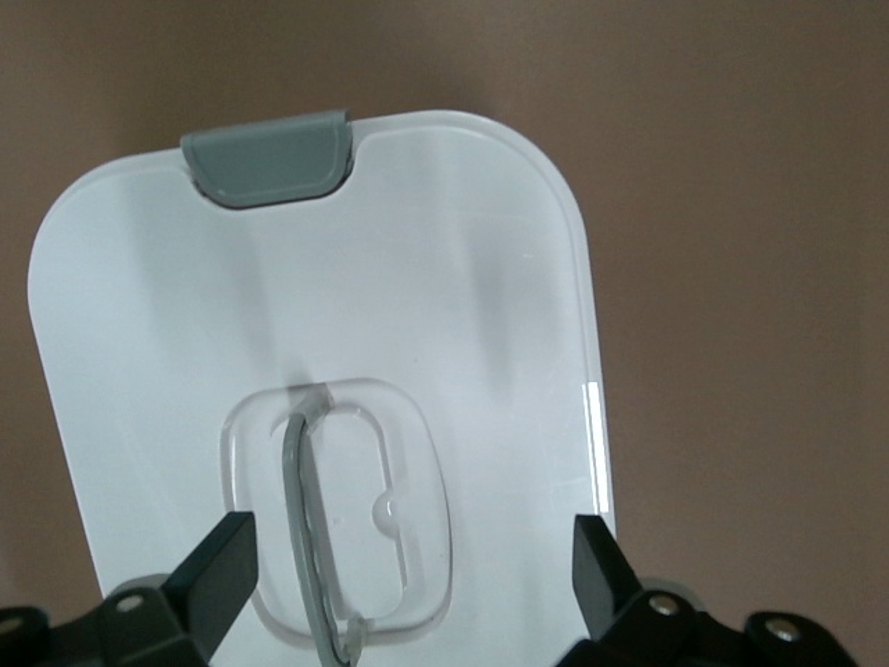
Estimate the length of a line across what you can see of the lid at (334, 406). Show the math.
Actual size: about 23.7 cm
Endpoints: (62, 437), (601, 376)
Apparent size = sqrt((601 - 62)^2 + (437 - 376)^2) = 542 px
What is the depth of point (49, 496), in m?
0.40
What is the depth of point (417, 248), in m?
0.21
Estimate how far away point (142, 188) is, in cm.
21.1
